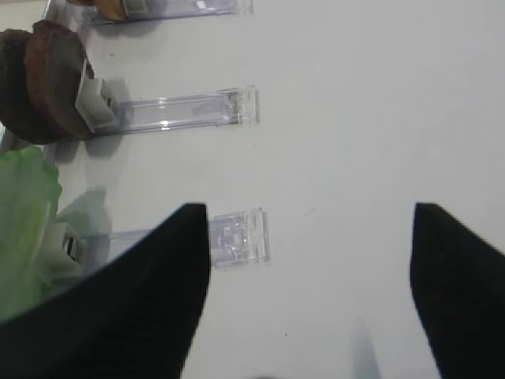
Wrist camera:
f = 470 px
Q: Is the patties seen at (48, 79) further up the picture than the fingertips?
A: Yes.
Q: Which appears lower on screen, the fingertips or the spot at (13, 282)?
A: The spot at (13, 282) is lower in the photo.
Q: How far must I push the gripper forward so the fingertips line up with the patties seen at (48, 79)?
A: 22.0 cm forward.
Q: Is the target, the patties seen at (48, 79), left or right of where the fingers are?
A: Left for the patties seen at (48, 79).
